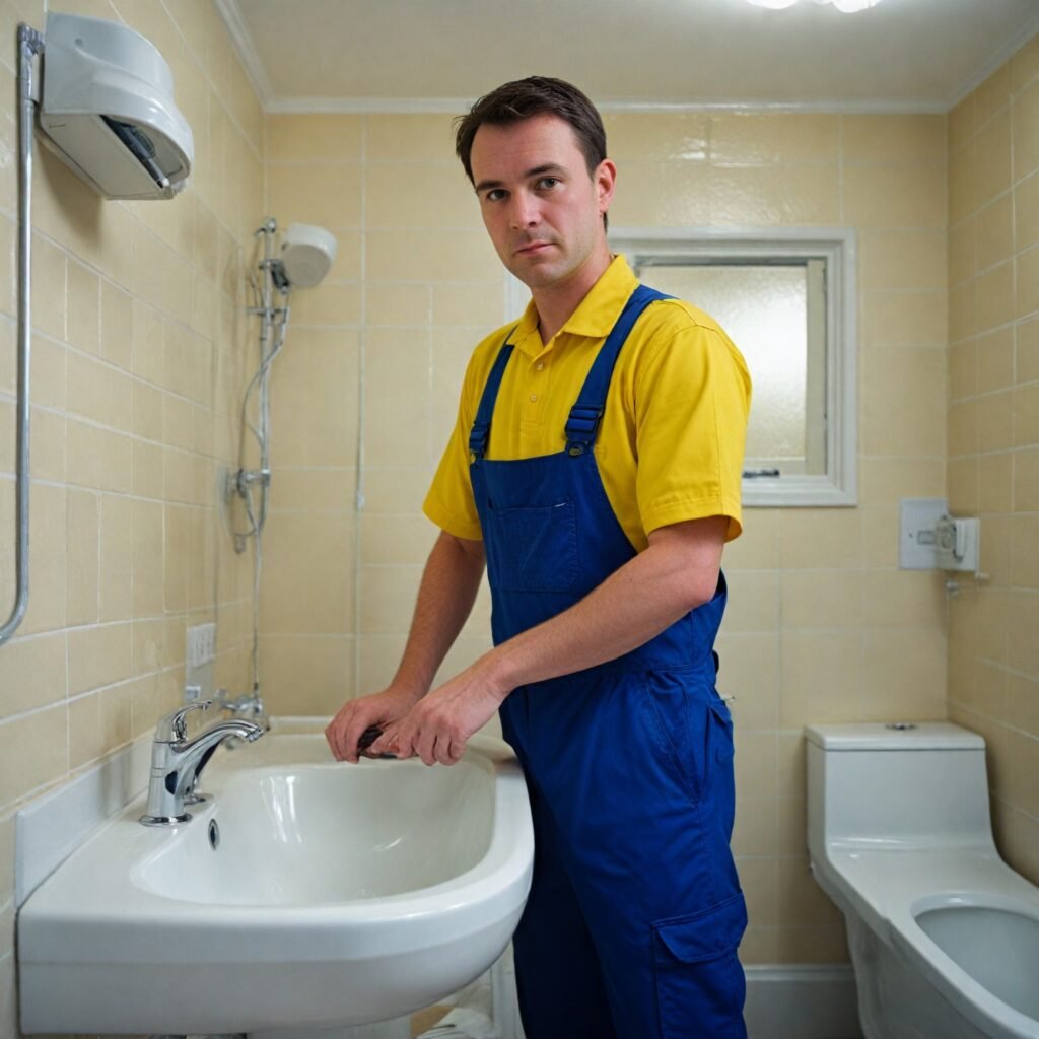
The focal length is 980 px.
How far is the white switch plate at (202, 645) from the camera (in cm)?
183.2
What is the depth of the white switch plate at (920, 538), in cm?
245.1
